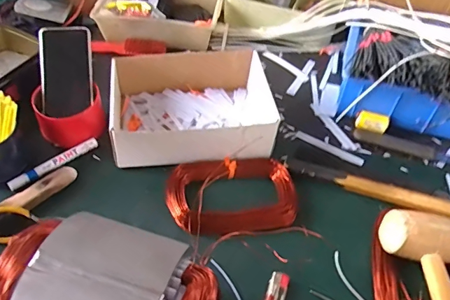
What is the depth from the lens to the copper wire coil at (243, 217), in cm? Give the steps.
Edges: (165, 203), (295, 189)
True size parallel to the image plane: about 18.3 cm
Apparent size = sqrt((295 - 165)^2 + (203 - 189)^2) = 131 px
Focal length: about 400 px
Depth = focal length * true size / apparent size = 400 * 18.3 / 131 = 55.9 cm
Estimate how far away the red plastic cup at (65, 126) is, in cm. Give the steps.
Edges: (34, 114), (105, 114)
True size parallel to the image plane: about 11.2 cm
Apparent size = 105 - 34 = 71 px
Depth = focal length * true size / apparent size = 400 * 11.2 / 71 = 63.1 cm
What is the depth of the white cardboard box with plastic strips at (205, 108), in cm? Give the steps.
Edges: (108, 116), (275, 103)
True size parallel to the image plane: about 26.6 cm
Apparent size = sqrt((275 - 108)^2 + (116 - 103)^2) = 168 px
Depth = focal length * true size / apparent size = 400 * 26.6 / 168 = 63.3 cm
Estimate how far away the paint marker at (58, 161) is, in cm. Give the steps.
Edges: (8, 188), (96, 141)
True size parallel to the image plane: about 15.0 cm
Apparent size = sqrt((96 - 8)^2 + (188 - 141)^2) = 100 px
Depth = focal length * true size / apparent size = 400 * 15.0 / 100 = 60.0 cm
